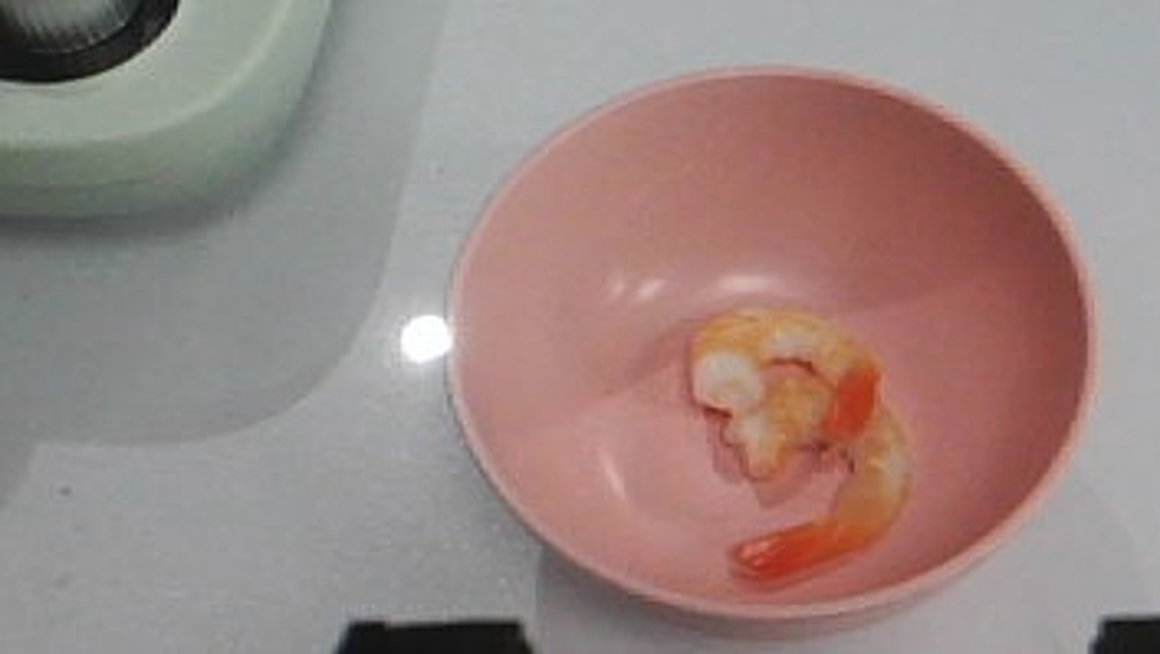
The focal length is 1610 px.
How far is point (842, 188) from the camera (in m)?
0.38
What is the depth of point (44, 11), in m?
0.36
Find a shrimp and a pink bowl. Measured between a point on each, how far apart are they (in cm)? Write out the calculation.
Shrimp: at (875, 488), depth ~ 35.6 cm
Pink bowl: at (701, 195), depth ~ 37.9 cm
Offset in the image plane ~ 7.7 cm
Depth offset = 37.9 - 35.6 = 2.3 cm
Distance = sqrt(offset in the image plane**2 + depth offset**2) = sqrt(7.7**2 + 2.3**2) = 8.0 cm
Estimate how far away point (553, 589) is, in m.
0.36
